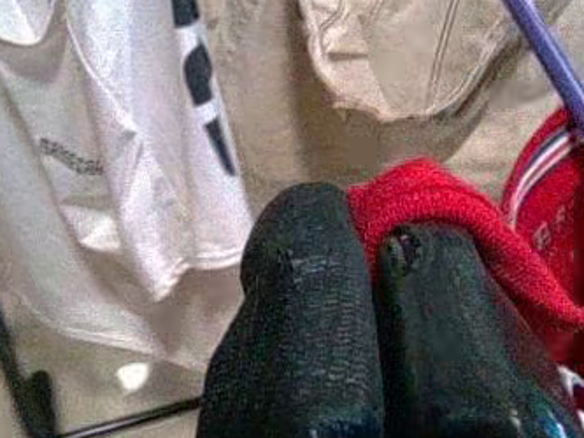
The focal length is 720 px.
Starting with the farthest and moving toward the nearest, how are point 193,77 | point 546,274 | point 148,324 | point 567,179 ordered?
point 148,324 > point 193,77 > point 567,179 > point 546,274

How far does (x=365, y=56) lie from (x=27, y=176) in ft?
1.21

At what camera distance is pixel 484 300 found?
0.232 feet

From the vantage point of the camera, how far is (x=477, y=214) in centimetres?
8.2

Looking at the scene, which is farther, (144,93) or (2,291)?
(2,291)

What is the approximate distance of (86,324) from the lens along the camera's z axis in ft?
2.56

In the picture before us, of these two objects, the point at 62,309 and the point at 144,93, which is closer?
the point at 144,93

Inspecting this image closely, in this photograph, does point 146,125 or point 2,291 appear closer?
point 146,125

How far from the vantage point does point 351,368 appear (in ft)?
0.20

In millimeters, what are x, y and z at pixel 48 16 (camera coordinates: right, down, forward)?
(-194, -162, 564)

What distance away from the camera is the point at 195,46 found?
1.720 feet

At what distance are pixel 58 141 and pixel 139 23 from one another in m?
0.16

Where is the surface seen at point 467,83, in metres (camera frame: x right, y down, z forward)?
(0.181, -0.140, 0.730)

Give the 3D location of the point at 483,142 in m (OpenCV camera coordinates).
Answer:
(0.202, -0.081, 0.751)

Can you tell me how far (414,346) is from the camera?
6.6 cm

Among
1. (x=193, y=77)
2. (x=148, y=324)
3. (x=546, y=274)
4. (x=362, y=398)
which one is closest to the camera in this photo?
(x=362, y=398)

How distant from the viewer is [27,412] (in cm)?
84.4

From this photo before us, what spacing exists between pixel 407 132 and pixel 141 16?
13.18 inches

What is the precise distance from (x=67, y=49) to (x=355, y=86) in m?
0.29

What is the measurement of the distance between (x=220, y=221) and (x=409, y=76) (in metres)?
0.31

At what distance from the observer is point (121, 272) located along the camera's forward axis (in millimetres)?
692

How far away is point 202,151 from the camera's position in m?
0.56

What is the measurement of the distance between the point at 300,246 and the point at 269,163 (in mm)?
788
